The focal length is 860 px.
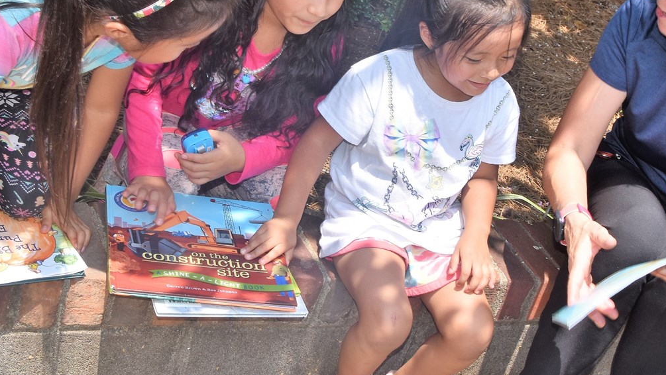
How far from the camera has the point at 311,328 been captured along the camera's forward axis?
8.29 feet

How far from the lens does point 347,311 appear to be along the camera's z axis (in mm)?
2514

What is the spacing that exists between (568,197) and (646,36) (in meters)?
0.55

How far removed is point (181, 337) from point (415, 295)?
664 mm

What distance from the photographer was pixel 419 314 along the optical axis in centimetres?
257

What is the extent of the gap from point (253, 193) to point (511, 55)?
1017 millimetres

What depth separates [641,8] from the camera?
8.35 ft

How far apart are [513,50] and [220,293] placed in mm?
1045

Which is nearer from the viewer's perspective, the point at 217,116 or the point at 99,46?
the point at 99,46

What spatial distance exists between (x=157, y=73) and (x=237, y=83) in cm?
24

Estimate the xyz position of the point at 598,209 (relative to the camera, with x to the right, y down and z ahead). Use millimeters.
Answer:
(781, 64, 2489)

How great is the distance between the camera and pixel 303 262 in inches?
100

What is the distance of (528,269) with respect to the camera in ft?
8.92

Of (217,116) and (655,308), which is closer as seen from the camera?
(655,308)

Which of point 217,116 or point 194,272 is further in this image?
point 217,116

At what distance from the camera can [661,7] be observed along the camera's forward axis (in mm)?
2320

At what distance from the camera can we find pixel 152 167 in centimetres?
259

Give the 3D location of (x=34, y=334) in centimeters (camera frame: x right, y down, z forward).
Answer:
(-77, 38, 227)

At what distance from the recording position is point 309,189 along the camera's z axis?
254cm

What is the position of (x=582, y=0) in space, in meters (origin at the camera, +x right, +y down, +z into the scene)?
(1.39, -1.05, 4.69)

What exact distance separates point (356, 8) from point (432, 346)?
4.17 feet
